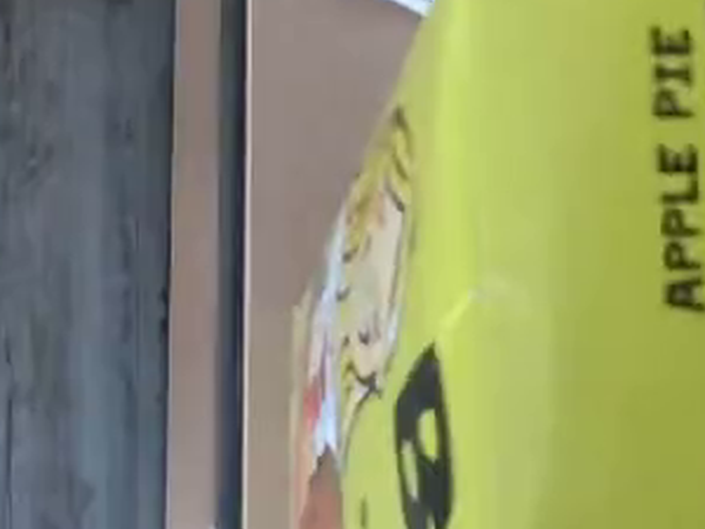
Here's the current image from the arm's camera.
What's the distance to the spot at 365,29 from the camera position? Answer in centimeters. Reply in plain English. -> The spot at 365,29 has a depth from the camera of 30.6 centimetres.
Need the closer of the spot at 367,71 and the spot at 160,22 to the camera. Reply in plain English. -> Between the spot at 367,71 and the spot at 160,22, the one more in the foreground is the spot at 367,71.
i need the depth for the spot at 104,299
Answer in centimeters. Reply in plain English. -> Judging by eye, the spot at 104,299 is 102.3 centimetres from the camera.
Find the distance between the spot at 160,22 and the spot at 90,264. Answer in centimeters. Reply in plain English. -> Straight-line distance, the spot at 160,22 to the spot at 90,264: 19.9 centimetres.
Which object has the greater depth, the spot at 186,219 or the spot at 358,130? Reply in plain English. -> In terms of distance to the camera, between the spot at 186,219 and the spot at 358,130 the larger belongs to the spot at 186,219.
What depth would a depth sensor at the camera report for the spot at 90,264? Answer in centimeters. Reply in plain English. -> The spot at 90,264 has a depth from the camera of 102.9 centimetres.
